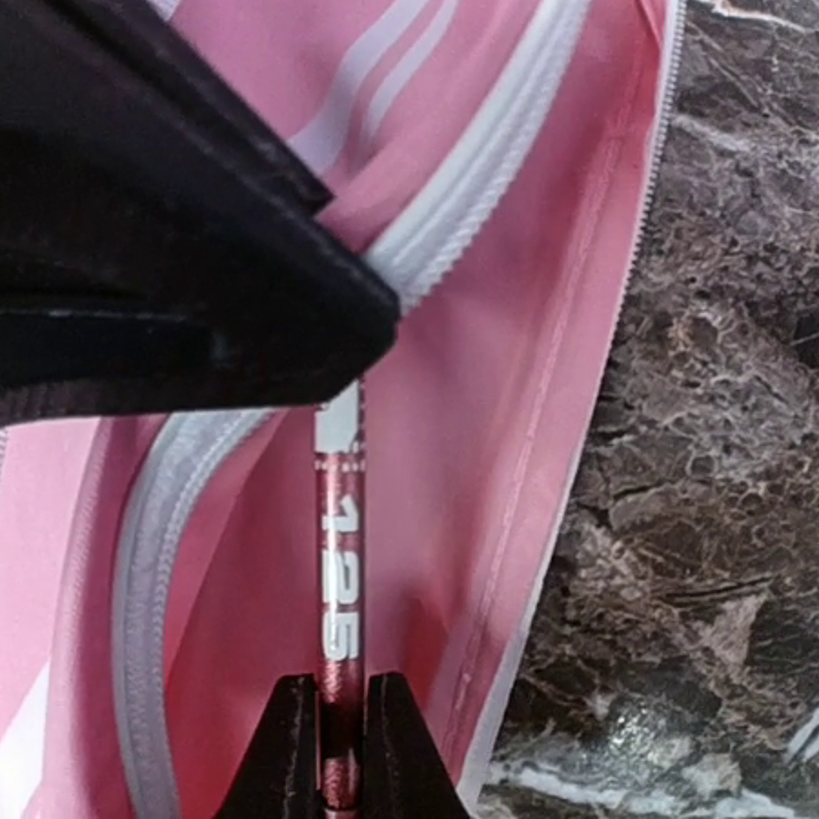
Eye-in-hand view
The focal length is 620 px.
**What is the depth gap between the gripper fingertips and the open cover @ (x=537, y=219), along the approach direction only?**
Moving straight along its axis, the tool tip reaches the level of the open cover @ (x=537, y=219) after 4.7cm.

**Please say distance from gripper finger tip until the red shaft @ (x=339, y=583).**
The gap from the gripper tips to the red shaft @ (x=339, y=583) is around 3.1cm.

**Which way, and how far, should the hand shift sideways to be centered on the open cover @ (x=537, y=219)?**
The left/right displacement of the open cover @ (x=537, y=219) relative to the tool tip is 3.6cm to the right.

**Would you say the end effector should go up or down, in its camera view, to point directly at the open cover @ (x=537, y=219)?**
In the camera picture, the vertical way to aim at the open cover @ (x=537, y=219) is up.

